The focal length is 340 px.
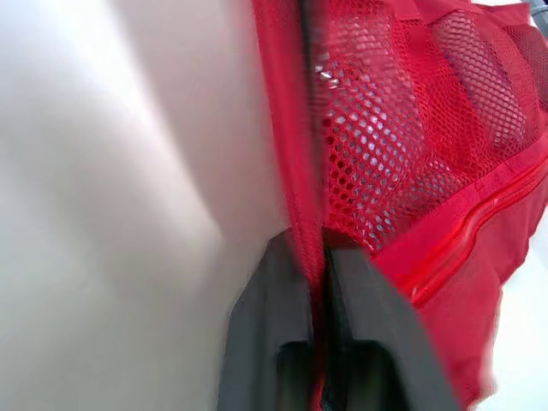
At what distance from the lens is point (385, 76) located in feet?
0.382

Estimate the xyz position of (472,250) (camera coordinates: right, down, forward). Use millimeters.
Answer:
(75, 16, 127)

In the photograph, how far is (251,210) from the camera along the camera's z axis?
89 mm

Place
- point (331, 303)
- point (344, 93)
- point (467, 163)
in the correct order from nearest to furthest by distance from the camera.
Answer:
point (331, 303) < point (344, 93) < point (467, 163)

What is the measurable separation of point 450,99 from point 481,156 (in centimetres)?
3.0

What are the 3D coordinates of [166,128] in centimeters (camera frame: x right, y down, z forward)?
(-2.7, -2.0, 8.2)

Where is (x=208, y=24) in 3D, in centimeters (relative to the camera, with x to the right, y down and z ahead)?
(-1.9, -5.2, 9.3)

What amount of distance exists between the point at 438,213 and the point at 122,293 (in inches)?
4.18

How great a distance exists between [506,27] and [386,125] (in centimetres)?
15.2

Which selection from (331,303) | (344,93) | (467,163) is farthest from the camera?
(467,163)

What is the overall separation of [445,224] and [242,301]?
0.293 feet

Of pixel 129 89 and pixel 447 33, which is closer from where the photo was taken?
pixel 129 89

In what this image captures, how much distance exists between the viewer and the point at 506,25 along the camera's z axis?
198mm

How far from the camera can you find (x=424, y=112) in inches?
5.63

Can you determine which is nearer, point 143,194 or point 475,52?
point 143,194

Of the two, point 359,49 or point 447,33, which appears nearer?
point 359,49

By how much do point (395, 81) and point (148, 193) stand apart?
94 millimetres

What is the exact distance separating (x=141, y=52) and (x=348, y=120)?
0.060m

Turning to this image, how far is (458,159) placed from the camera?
145 millimetres

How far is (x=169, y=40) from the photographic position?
0.282 ft

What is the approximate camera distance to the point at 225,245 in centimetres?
8.4

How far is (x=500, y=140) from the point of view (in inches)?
6.31

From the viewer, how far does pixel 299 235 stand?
7.4cm
